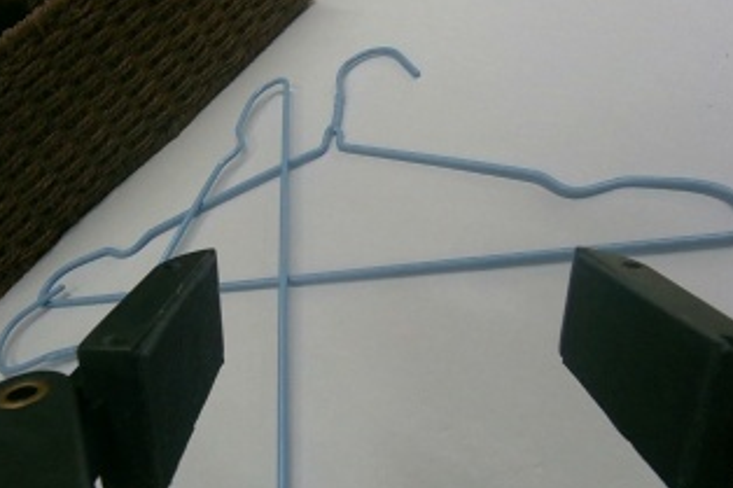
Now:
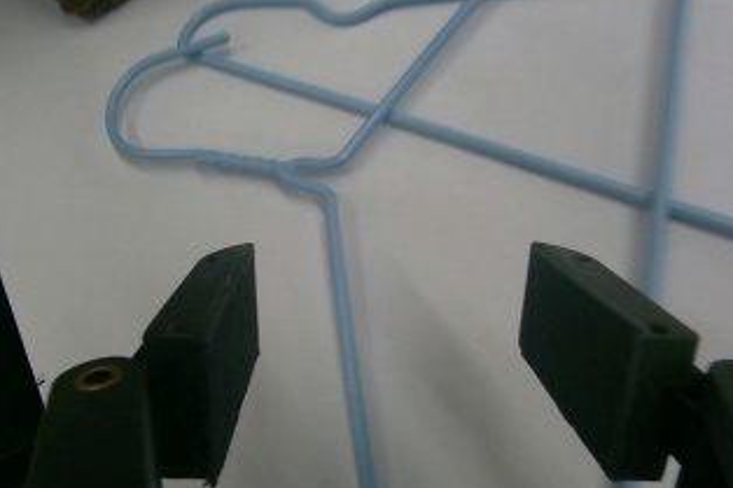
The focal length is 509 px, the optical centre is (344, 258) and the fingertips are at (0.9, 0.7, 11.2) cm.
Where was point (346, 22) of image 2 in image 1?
[129, 253]
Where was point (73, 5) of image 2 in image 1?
out of view
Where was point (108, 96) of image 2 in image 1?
out of view
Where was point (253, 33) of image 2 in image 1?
[81, 279]
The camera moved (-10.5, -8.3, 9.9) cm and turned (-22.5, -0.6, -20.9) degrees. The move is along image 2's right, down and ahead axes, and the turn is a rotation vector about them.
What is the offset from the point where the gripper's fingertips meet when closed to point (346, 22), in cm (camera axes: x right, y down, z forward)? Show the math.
In image 1: (129, 253)
Lens distortion: small
Without the rotation = (129, 253) rotated by (22.5, 0.6, 20.9) degrees = (167, -42)
Shift in x = 167 - 346 = -179 px
Pixels from centre = 167 - 344 = -177 px
Depth = (focal length × move right - pixels from centre × move ahead) / shift = (509 × (-10.5) - (-177) × 9.9) / (-179) = (-5344.5 - (-1752.3)) / (-179) = -3592.2 / (-179) = 20.1 cm
Right of the camera = (x - centre x) × depth / focal length = (346 - 344) × 20.1 / 509 = 0.1 cm
Down from the camera = (y - centre y) × depth / focal length = (22 - 258) × 20.1 / 509 = -9.3 cm
Offset = (right, down, depth) - fingertips = (0.1, -9.3, 20.1) - (0.9, 0.7, 11.2) = (-0.8, -10.0, 8.9) cm
Between the fingers? no
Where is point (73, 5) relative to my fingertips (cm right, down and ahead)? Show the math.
In image 1: out of view, so can't triangulate
Estimated depth ≈ 21.7 cm
Right of the camera ≈ -11.7 cm
Down from the camera ≈ -10.9 cm
Offset = (right, down, depth) - fingertips = (-11.7, -10.9, 21.7) - (0.9, 0.7, 11.2) = (-12.6, -11.6, 10.5) cm
Between the fingers? no
